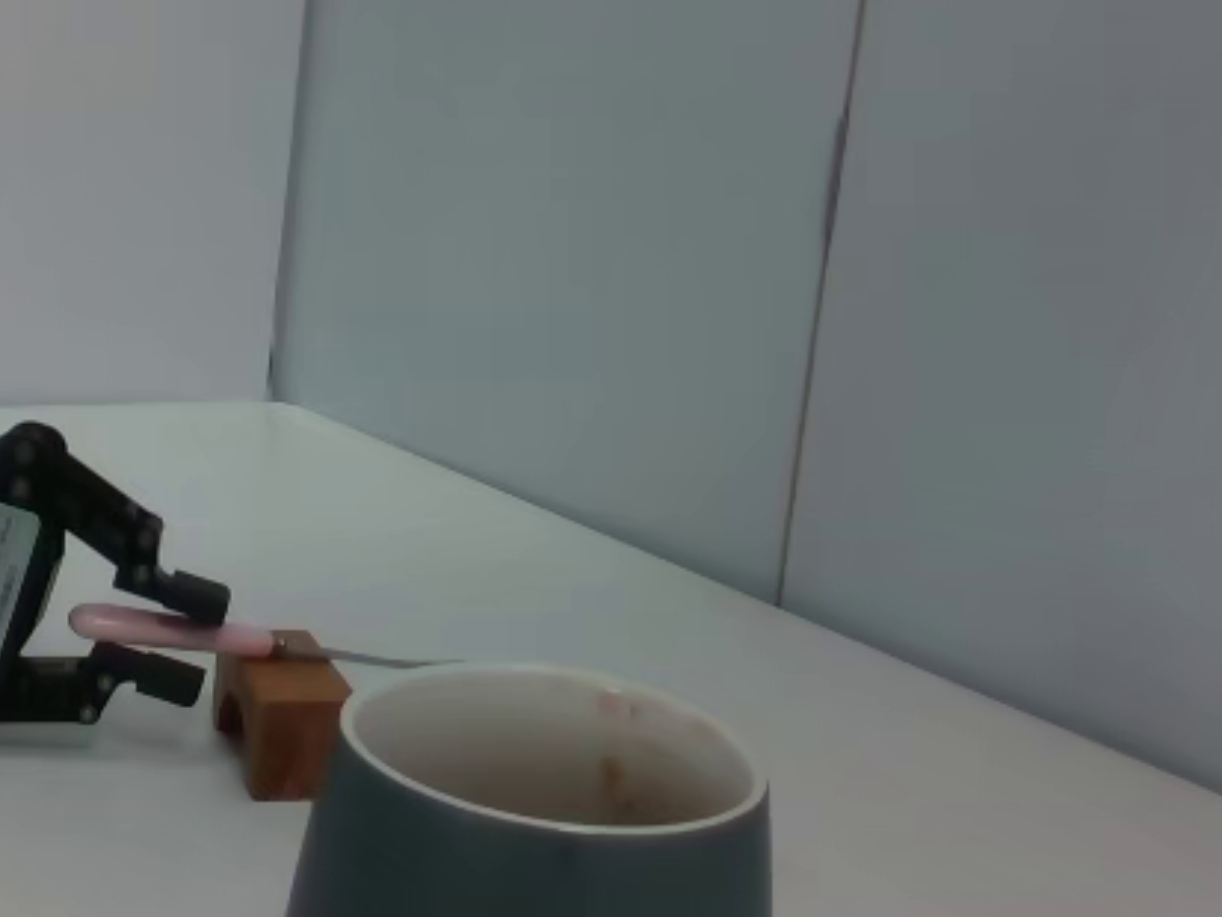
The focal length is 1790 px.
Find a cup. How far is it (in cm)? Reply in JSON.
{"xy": [534, 906], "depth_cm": 28.9}
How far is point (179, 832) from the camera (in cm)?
47.2
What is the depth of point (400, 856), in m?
0.299
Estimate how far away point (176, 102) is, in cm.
97.8
